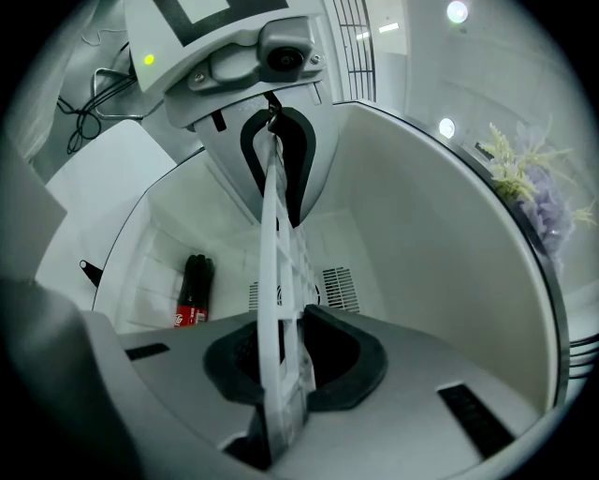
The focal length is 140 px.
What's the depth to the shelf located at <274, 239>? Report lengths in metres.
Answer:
roughly 0.081 m
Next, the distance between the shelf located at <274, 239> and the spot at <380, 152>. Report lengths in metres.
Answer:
roughly 0.141 m
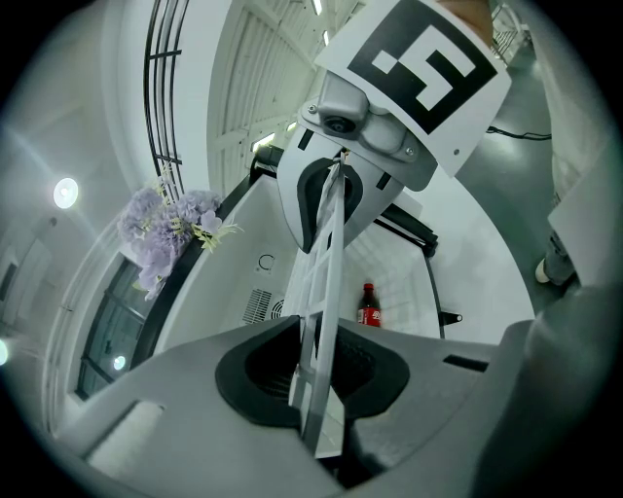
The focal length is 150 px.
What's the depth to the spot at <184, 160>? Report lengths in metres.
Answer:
roughly 1.569 m
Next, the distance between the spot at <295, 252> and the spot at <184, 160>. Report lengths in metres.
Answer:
roughly 2.495 m
